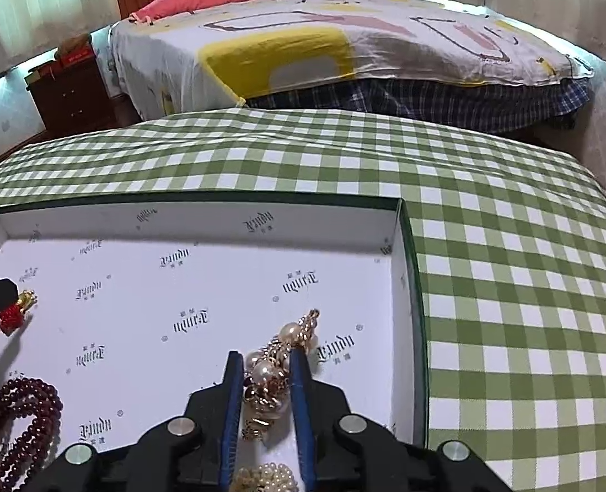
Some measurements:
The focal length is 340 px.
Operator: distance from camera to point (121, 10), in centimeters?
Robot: Roughly 157 cm
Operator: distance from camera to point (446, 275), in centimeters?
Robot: Roughly 18 cm
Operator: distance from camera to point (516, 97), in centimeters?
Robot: Roughly 69 cm
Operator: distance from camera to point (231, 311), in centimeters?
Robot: Roughly 16 cm
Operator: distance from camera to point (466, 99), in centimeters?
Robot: Roughly 61 cm
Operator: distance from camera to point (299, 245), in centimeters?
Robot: Roughly 19 cm
